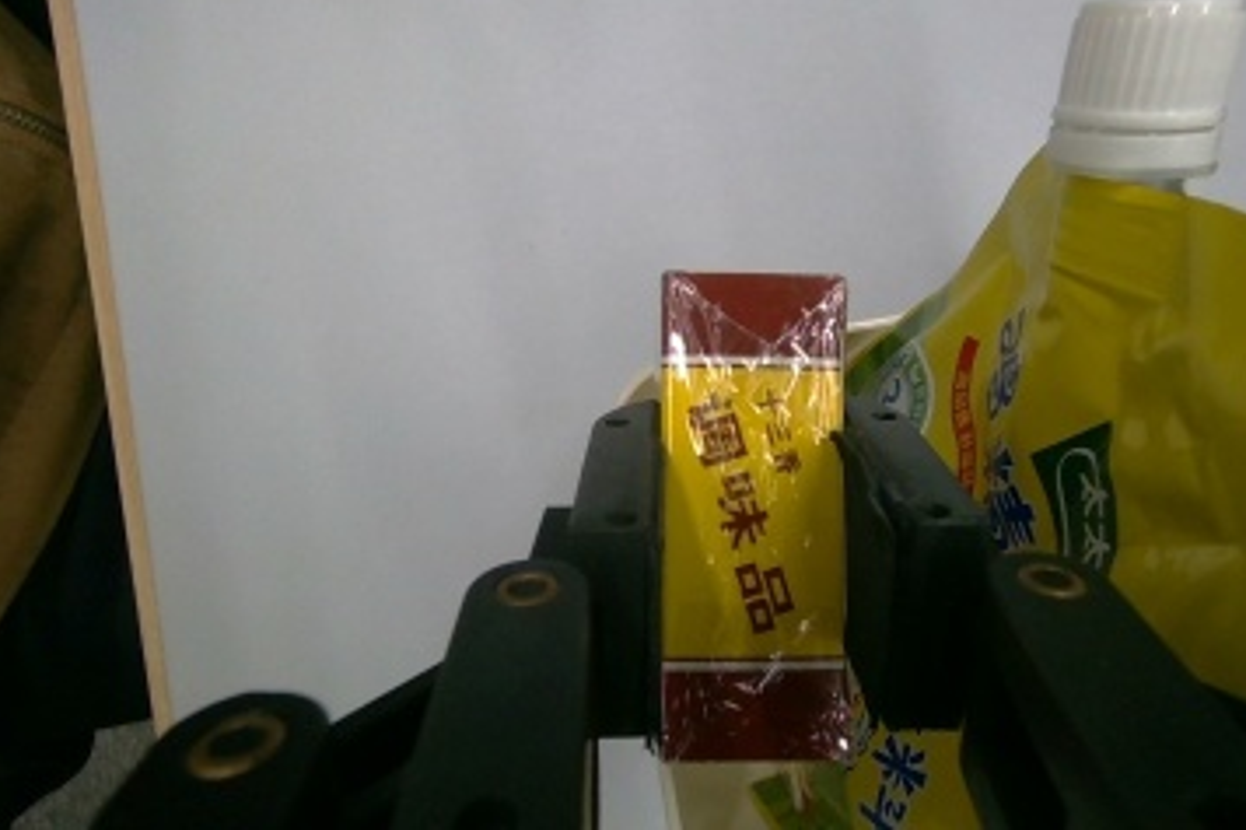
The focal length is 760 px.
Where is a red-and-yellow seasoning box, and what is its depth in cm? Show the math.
Position in the image: (757, 705)
Opposite edges: (756, 274), (756, 758)
Size in the image = 758 − 274 = 484 px
Real size ≈ 5.9 cm
Depth = focal length × real size / size in the image = 760 × 5.9 / 484 = 9.3 cm
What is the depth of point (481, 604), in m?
0.067
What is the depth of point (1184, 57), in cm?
9.6
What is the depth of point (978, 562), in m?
0.074
